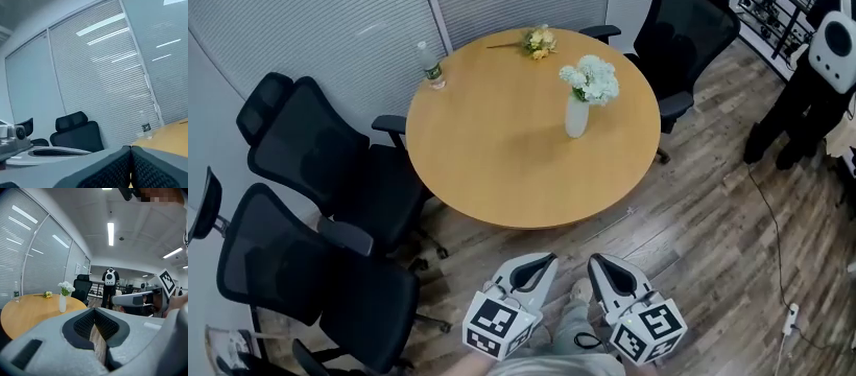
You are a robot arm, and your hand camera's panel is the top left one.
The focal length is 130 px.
Question: So how far is the spot at pixel (18,120) from the spot at pixel (141,0) (centimetres)? Roughly is fine.
Answer: about 250 cm

Question: In this picture, how far from the camera is the spot at pixel (63,75) (centimetres)? Roughly is fine.
Answer: about 167 cm

Question: Tell me how far into the scene the spot at pixel (42,125) sits, measured from the camera. [centimetres] Roughly is fine.
Answer: about 183 cm

Question: What's the camera's distance to the spot at pixel (163,38) (centimetres)? Roughly is fine.
Answer: about 117 cm

Question: Could you estimate how far the spot at pixel (125,109) is from the camera (centimetres)? Roughly is fine.
Answer: about 136 cm

Question: Find the distance between the spot at pixel (141,0) and the camera. [centimetres] Roughly is fine.
Answer: about 125 cm

Question: Distance of the spot at pixel (18,120) from the lens (centimetres)? Roughly is fine.
Answer: about 206 cm

Question: Given 300 cm, is the spot at pixel (118,21) nearer the camera than that? Reply YES or NO.
Answer: YES

